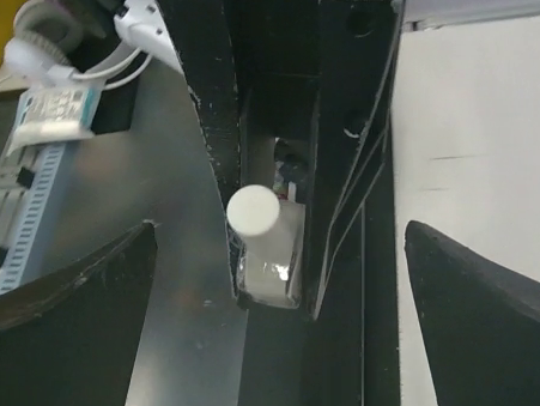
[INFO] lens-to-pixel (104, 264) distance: 109 mm.
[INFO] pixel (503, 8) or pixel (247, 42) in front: Pixel (247, 42).
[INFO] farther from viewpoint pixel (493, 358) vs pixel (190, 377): Pixel (190, 377).
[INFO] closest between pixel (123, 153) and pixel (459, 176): Pixel (459, 176).
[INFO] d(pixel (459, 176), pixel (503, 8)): 308 mm.
